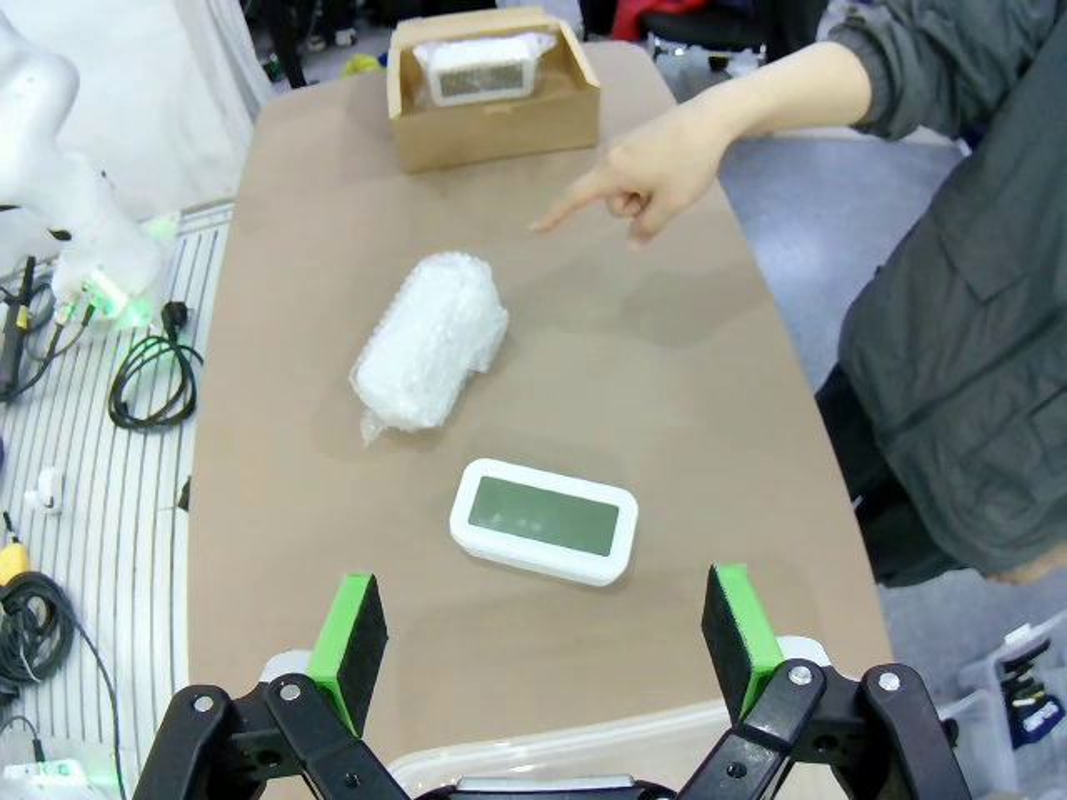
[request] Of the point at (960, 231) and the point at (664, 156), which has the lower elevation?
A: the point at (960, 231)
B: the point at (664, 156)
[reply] A
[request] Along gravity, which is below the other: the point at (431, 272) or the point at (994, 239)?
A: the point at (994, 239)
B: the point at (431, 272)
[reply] B
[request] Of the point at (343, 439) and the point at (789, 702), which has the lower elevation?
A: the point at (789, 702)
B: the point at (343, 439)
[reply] B
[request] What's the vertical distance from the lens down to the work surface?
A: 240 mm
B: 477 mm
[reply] B
